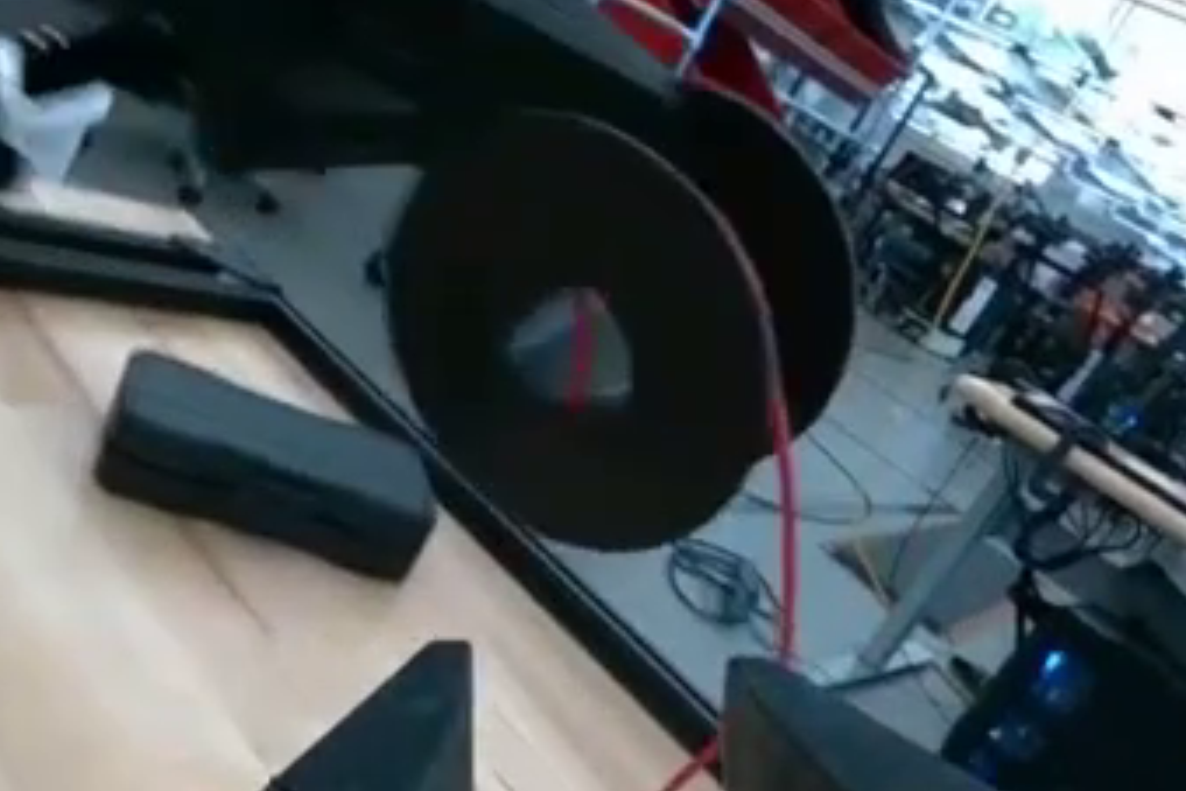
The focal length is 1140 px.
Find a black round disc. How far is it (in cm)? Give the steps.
Location: (551, 215)
Endpoints: (468, 145), (696, 526)
Size in the image = √((696 − 468)² + (526 − 145)²) = 444 px
Actual size ≈ 6.4 cm
Depth = focal length × actual size / size in the image = 1140 × 6.4 / 444 = 16.4 cm
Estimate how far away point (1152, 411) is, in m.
3.047
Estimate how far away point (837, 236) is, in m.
0.164
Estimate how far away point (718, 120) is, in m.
0.169
